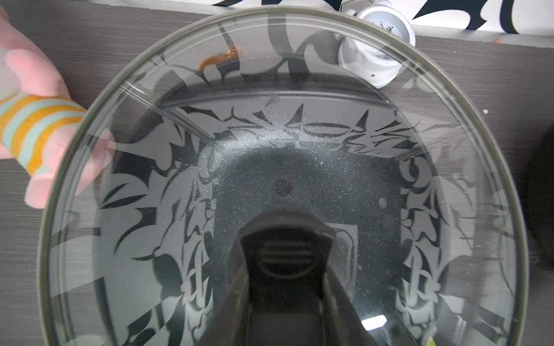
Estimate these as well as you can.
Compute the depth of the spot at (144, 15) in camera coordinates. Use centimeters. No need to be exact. roughly 28 cm
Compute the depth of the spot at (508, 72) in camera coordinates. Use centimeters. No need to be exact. roughly 31 cm
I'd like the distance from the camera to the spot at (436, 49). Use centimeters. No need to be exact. roughly 31 cm
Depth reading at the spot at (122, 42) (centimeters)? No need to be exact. roughly 27 cm
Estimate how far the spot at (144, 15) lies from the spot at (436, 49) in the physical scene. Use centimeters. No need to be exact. roughly 44 cm
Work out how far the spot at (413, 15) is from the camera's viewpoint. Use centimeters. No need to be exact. roughly 30 cm
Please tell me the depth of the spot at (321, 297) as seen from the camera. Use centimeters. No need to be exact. roughly 8 cm
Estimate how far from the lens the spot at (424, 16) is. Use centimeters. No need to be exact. roughly 30 cm
